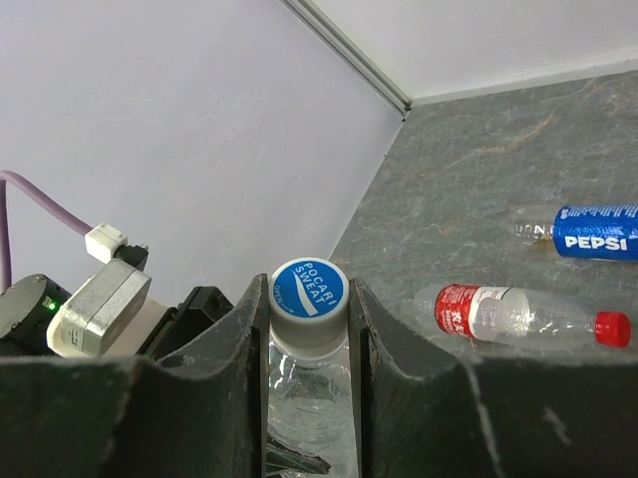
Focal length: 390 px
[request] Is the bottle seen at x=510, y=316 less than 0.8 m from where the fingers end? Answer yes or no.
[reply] yes
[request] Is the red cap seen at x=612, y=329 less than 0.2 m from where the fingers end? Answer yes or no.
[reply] no
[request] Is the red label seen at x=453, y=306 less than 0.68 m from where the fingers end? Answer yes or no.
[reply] yes
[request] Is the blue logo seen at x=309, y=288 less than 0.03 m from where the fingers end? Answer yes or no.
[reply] yes
